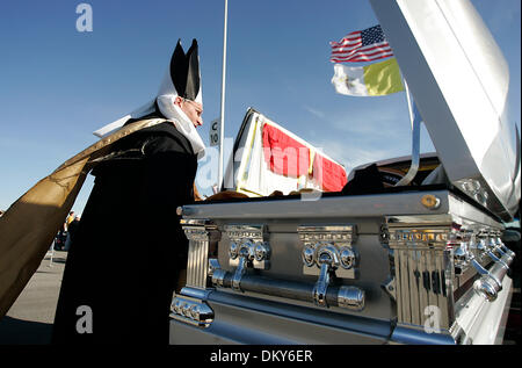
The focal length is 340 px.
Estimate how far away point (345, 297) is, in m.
0.959
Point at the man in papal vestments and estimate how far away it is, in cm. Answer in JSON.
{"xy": [136, 221], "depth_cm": 163.9}
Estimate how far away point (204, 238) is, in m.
1.286
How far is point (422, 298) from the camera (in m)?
0.911
